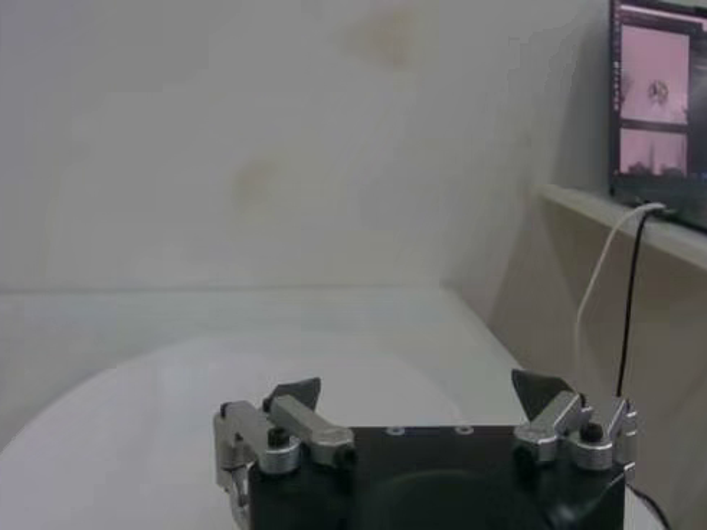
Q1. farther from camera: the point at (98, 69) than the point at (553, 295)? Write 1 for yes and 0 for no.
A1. 0

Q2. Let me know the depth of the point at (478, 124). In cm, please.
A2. 63.0 cm.

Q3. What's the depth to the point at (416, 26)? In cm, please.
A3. 57.4 cm.

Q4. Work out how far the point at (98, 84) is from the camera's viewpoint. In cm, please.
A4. 53.7 cm.

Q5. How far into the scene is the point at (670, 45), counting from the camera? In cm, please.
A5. 61.0 cm.

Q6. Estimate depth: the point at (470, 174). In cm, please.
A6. 65.0 cm.

